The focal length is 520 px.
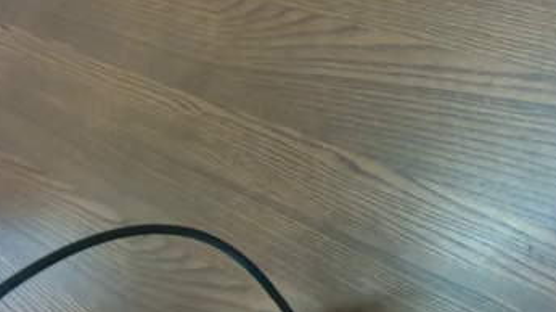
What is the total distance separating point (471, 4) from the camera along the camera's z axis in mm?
463

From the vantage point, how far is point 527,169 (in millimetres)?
419

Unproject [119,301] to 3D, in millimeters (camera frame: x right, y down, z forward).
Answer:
(-181, 168, 610)

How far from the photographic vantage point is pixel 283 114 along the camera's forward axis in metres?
0.54

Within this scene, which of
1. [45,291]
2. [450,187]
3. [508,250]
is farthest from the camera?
[45,291]

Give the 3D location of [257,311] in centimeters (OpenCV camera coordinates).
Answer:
(-1.9, 15.6, 52.2)

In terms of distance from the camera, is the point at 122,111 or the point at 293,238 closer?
the point at 293,238

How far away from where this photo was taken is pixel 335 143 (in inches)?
20.01

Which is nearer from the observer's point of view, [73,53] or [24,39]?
[73,53]

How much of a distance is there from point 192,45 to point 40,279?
1.157 ft

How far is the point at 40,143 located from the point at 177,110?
0.23m

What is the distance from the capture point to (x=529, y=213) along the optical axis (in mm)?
414

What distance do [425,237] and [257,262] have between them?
17.3 centimetres

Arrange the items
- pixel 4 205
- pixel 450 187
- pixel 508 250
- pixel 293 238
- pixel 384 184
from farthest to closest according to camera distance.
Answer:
pixel 4 205, pixel 293 238, pixel 384 184, pixel 450 187, pixel 508 250

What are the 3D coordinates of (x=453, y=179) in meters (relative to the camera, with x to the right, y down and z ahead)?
(0.155, 0.020, 0.448)

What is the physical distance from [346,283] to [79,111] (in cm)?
41.7

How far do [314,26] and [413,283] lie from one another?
0.899ft

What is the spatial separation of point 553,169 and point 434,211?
104 mm

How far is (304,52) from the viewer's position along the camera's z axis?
0.54 meters

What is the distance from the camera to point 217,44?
23.43 inches

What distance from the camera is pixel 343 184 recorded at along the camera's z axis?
1.632 feet

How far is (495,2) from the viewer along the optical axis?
1.485ft

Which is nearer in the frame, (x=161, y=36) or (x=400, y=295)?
(x=400, y=295)
